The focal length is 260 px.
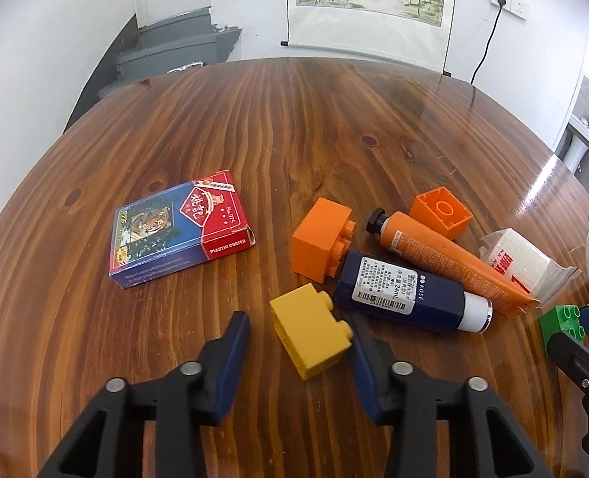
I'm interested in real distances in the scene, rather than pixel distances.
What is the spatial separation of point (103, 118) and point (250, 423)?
0.51 metres

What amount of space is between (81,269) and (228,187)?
0.420ft

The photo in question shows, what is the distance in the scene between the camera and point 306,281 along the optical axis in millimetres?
144

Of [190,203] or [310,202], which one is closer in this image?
[190,203]

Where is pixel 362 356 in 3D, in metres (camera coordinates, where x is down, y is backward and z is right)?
(0.040, -0.081, 0.023)

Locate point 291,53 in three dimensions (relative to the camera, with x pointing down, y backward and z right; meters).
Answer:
(-0.914, -1.064, -0.016)

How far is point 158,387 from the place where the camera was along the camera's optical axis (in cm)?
6.3

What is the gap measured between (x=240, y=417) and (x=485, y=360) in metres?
0.13

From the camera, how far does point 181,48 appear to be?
102.4 cm

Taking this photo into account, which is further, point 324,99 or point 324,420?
point 324,99

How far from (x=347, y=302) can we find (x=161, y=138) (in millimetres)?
269

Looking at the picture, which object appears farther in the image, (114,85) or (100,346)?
(114,85)

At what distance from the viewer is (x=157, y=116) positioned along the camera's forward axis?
0.31m

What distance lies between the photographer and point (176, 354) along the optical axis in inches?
4.54

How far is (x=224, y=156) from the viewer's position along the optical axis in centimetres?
22.4

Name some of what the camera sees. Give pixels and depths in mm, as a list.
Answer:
- yellow block (310,336): 96 mm

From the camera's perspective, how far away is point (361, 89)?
0.35 metres

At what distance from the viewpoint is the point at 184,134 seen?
0.852ft
